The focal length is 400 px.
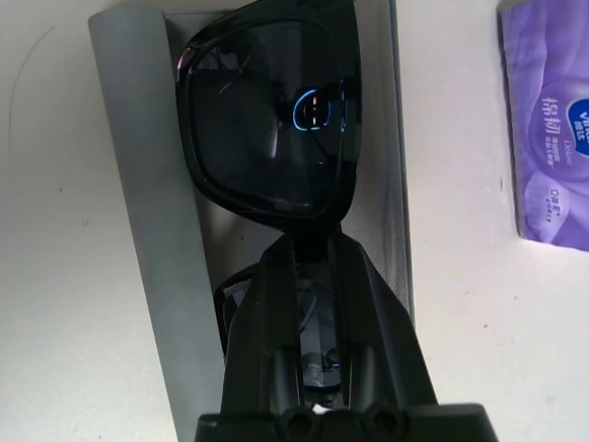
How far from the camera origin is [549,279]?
240 millimetres

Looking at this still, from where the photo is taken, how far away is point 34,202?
0.139m

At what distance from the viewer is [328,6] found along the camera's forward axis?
10.5 cm

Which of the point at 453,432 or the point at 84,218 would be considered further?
the point at 84,218

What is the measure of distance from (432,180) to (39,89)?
6.78 inches

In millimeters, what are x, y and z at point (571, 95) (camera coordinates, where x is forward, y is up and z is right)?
(177, 55, 121)

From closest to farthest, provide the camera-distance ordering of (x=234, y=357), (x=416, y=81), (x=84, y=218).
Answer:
(x=234, y=357) → (x=84, y=218) → (x=416, y=81)

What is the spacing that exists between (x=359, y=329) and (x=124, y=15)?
0.112m

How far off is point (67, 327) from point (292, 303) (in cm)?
10.3

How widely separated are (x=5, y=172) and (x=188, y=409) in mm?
104

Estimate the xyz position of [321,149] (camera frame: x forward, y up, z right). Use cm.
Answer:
(11.4, 2.0, 0.8)

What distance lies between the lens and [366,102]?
0.453ft

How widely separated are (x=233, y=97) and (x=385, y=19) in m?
0.053

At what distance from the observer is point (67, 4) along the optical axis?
0.444 feet

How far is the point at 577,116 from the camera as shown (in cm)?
17.7

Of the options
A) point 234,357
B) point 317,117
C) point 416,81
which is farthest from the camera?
point 416,81

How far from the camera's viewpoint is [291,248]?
0.374 ft

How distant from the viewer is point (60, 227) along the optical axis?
0.143 meters

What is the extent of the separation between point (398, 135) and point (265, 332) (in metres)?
0.074

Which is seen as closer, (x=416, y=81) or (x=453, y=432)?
(x=453, y=432)

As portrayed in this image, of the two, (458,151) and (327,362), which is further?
(458,151)

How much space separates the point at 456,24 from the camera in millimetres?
193

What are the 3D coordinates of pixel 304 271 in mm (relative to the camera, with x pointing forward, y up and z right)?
(125, -16, 3)
